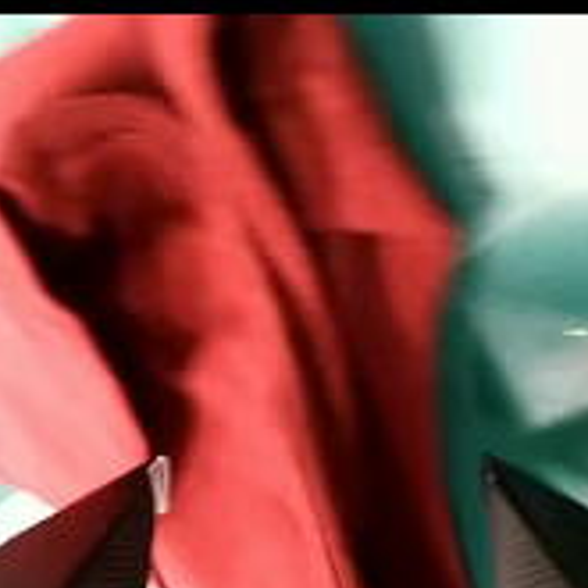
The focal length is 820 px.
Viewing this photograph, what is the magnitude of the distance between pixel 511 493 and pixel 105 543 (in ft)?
0.234

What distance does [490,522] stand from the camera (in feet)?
0.505

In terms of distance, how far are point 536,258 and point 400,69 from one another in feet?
0.122

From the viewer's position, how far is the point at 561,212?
0.128m

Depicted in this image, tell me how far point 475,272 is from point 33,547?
84 mm

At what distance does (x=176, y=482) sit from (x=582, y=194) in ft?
0.328

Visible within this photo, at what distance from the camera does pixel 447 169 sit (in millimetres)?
136

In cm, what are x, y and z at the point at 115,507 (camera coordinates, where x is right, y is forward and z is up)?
(-3.0, 13.7, -3.7)

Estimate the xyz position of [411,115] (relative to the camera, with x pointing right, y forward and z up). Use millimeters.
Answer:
(19, 136, 29)

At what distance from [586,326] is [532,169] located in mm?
27

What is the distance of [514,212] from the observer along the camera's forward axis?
0.432 feet

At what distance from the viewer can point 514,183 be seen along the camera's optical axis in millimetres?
131

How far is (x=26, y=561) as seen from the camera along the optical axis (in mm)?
115

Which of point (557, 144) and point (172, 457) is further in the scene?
point (172, 457)

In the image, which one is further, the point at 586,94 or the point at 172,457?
the point at 172,457

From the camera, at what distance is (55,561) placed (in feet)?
0.379

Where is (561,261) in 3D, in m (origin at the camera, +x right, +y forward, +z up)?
(0.042, 0.130, 0.005)

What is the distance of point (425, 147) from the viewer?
137 millimetres

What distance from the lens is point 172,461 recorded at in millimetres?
170
